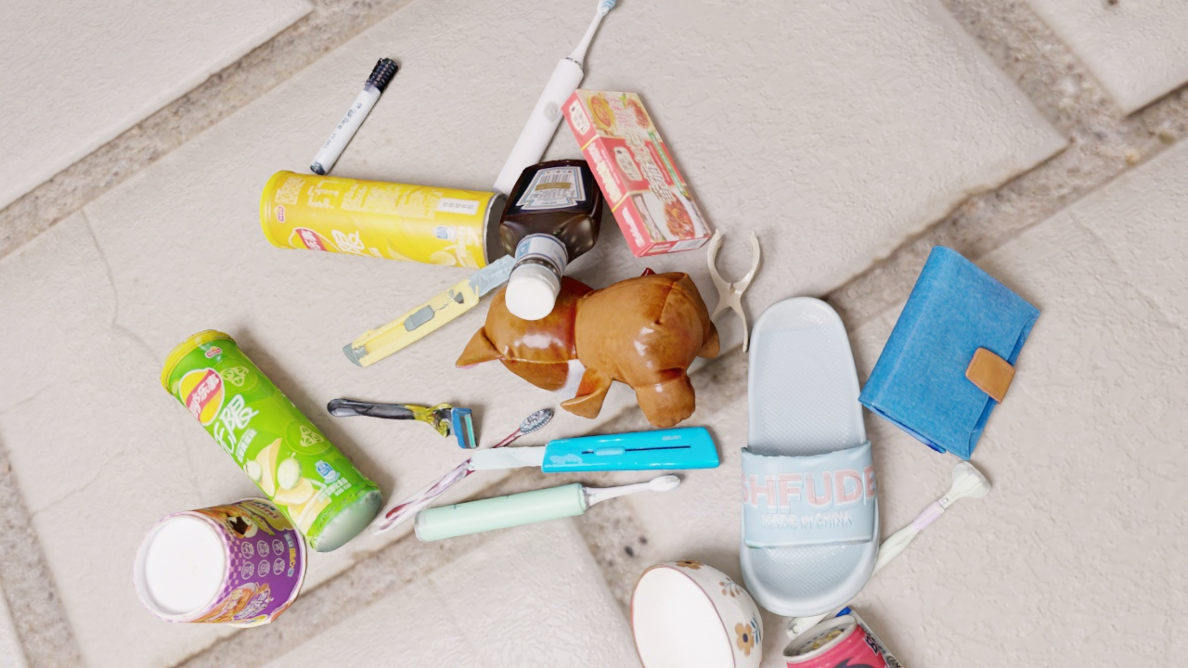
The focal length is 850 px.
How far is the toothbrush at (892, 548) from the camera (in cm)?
64.3
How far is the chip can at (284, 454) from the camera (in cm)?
73.0
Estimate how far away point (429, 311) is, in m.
0.725
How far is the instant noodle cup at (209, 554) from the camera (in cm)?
70.3
